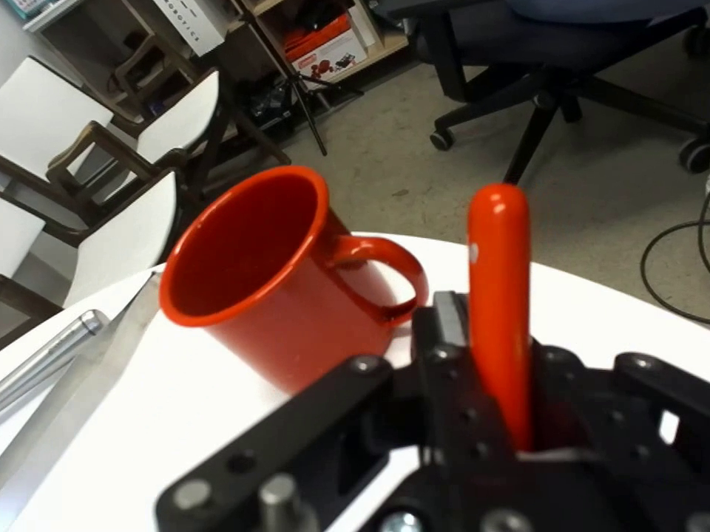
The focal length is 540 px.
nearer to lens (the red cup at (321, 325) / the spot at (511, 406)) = the spot at (511, 406)
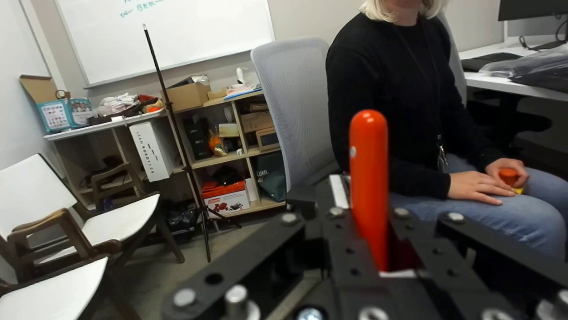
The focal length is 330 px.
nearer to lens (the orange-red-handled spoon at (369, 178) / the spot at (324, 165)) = the orange-red-handled spoon at (369, 178)
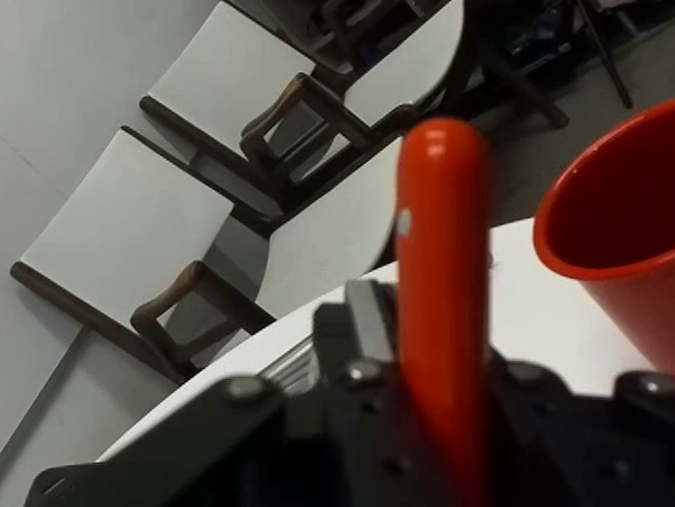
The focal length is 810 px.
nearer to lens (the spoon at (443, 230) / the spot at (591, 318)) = the spoon at (443, 230)
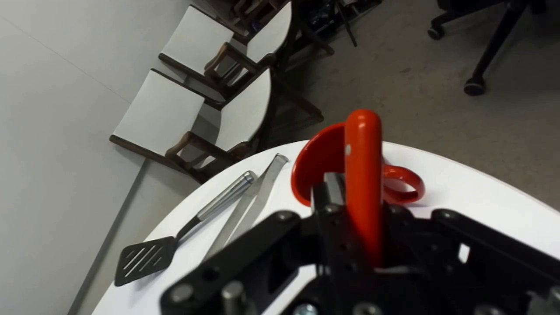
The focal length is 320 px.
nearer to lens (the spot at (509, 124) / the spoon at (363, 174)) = the spoon at (363, 174)
